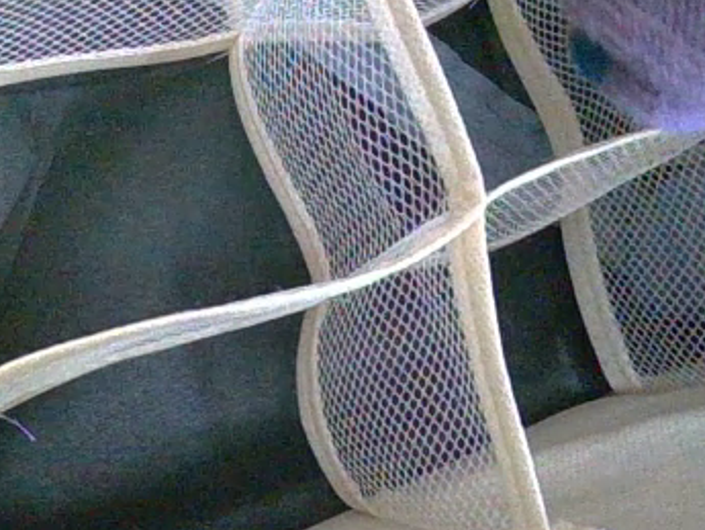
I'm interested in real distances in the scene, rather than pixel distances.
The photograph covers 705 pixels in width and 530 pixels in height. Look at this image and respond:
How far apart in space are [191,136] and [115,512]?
91mm

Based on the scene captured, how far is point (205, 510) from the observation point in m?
0.18

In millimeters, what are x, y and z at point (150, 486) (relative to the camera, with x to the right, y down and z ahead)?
(-45, 50, 172)

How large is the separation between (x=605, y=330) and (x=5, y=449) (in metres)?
0.15

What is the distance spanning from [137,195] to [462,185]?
0.09m

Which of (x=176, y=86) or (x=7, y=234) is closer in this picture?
(x=7, y=234)

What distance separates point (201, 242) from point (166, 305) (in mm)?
18

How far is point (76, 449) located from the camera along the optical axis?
167 millimetres

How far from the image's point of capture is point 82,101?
0.605ft

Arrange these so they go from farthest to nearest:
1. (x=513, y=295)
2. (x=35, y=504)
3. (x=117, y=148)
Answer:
(x=513, y=295) > (x=117, y=148) > (x=35, y=504)

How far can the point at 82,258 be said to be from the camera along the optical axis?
17.7 centimetres

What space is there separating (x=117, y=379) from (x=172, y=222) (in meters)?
0.04

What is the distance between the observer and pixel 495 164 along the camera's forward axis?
0.22m

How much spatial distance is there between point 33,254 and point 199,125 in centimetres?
5.1

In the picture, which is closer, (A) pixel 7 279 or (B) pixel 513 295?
(A) pixel 7 279

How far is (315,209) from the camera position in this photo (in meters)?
0.18

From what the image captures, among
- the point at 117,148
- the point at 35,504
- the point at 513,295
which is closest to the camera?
the point at 35,504

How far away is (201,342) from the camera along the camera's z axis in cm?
18.3

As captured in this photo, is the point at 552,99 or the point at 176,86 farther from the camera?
the point at 552,99

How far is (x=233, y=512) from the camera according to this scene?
7.01 inches

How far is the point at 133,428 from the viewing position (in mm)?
173

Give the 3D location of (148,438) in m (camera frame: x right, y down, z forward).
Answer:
(-0.046, 0.039, 0.174)

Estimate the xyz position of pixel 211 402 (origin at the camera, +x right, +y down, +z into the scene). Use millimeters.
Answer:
(-33, 32, 181)
